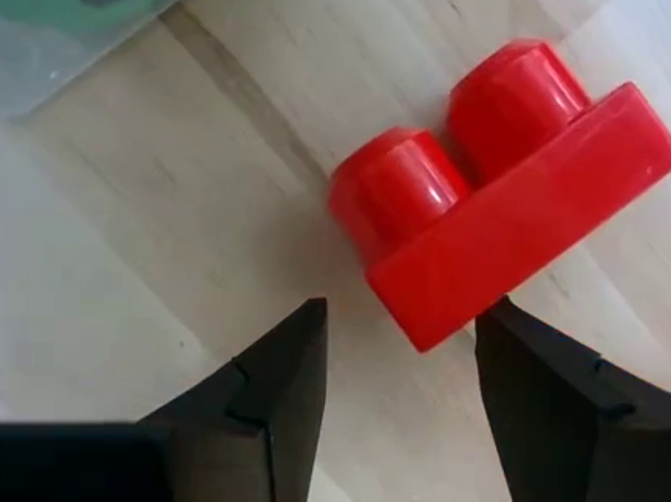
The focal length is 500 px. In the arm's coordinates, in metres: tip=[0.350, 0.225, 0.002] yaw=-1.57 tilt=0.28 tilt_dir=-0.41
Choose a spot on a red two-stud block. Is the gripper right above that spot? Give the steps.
Red two-stud block: at (506, 178)
Spot straight below the gripper: (401, 315)
Error right in the picture: about 0.016 m
Error up in the picture: about 0.030 m
Picture right, in the arm's axes = (cos(yaw), sin(yaw)) = (cos(-1.57), sin(-1.57)) = (0.001, -1.000)
Picture up, in the arm's axes = (-sin(yaw), cos(yaw)) = (1.000, 0.001)
Move = error right * picture right + error up * picture up = 0.016 * (0.001, -1.000) + 0.030 * (1.000, 0.001) = (0.030, -0.016) m
Target = tip + move = (0.350, 0.225) + (0.030, -0.016) = (0.380, 0.209) m
Distance to move = sqrt(0.030^2 + (-0.016)^2) = 0.034 m
Lined up (within 0.02 m)? 0.034 >= 0.02, so no
